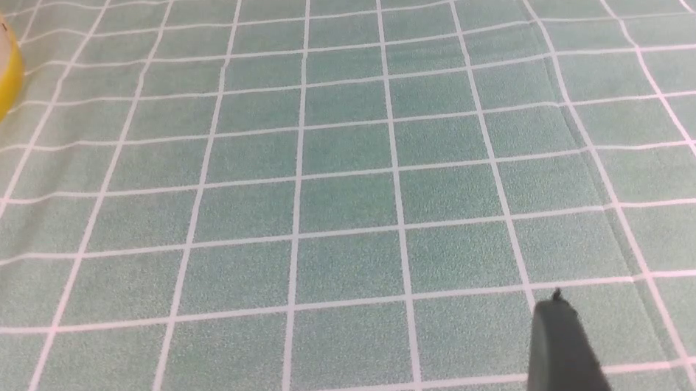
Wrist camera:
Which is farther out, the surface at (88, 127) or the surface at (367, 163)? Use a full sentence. Depth comparison of the surface at (88, 127) and the surface at (367, 163): the farther is the surface at (88, 127).
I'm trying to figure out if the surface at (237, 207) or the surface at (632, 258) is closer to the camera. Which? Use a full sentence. For the surface at (237, 207) versus the surface at (632, 258), closer to the camera is the surface at (632, 258).
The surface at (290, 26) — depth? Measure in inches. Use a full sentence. From the viewpoint of this photo, the surface at (290, 26) is 17.5 inches away.
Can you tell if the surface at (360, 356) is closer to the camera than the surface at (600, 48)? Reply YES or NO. YES
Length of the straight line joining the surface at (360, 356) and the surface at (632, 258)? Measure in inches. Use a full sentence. A straight line from the surface at (360, 356) to the surface at (632, 258) would be 4.6 inches long.
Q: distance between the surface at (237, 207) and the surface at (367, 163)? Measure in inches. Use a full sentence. The Euclidean distance from the surface at (237, 207) to the surface at (367, 163) measures 2.6 inches.
